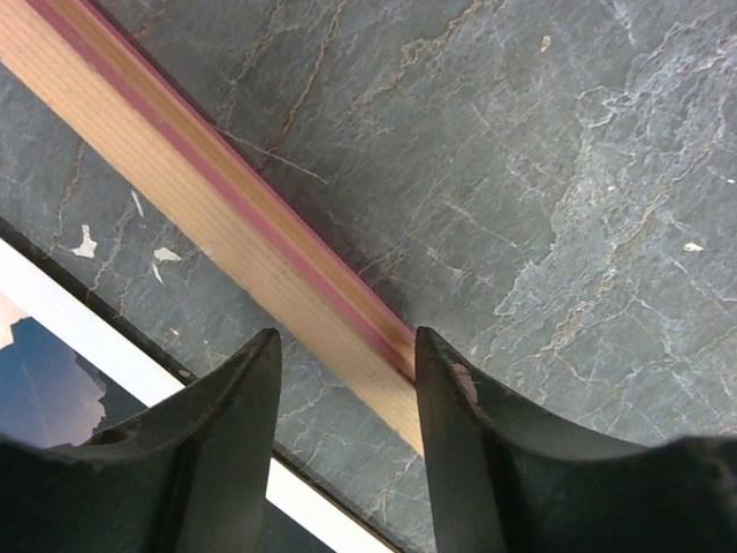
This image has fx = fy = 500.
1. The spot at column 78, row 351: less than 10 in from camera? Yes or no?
Yes.
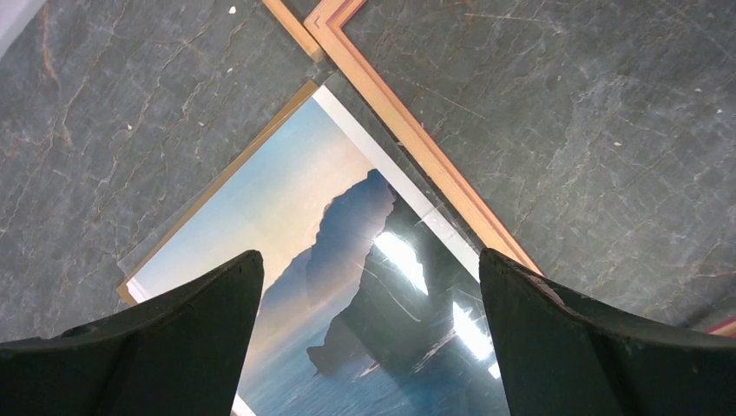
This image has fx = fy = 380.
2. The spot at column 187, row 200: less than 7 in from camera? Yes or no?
No.
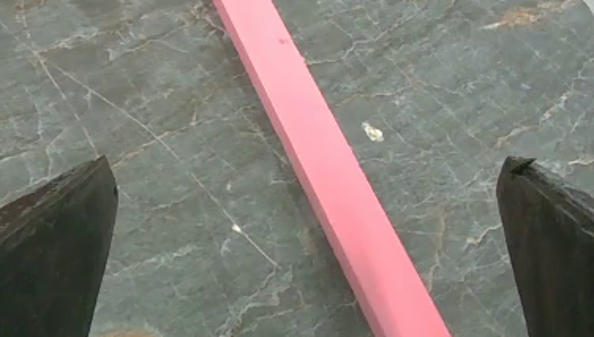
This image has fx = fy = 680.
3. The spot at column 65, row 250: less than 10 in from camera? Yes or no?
Yes.
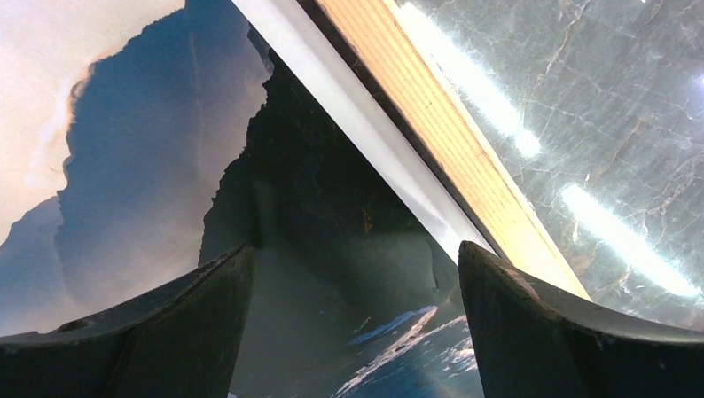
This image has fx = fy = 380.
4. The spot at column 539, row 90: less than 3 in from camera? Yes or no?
No.
